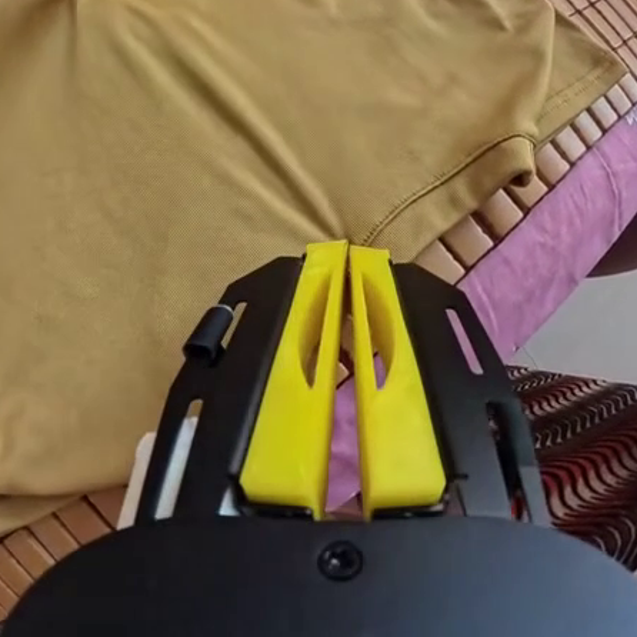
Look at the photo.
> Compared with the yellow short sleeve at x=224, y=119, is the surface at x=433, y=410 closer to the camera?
Yes
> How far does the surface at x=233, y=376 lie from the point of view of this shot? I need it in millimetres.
Around 82mm
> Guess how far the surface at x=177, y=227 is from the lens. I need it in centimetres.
Around 17.0cm
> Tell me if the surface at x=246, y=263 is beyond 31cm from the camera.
No
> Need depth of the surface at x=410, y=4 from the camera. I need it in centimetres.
Around 18.0cm
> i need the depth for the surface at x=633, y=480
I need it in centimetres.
Around 24.7cm
